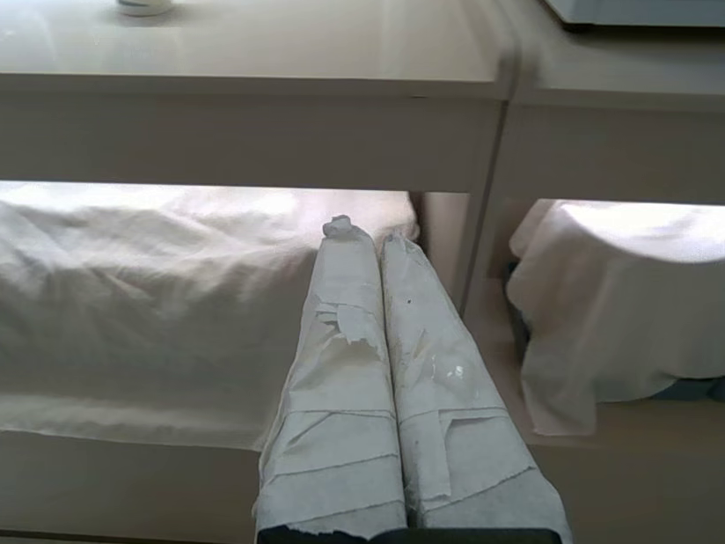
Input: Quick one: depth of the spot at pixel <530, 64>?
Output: 44.0 cm
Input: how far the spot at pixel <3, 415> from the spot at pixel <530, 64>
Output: 79.4 cm
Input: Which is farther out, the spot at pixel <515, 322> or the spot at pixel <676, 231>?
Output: The spot at pixel <515, 322>
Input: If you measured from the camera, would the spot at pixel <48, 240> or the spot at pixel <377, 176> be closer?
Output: The spot at pixel <377, 176>
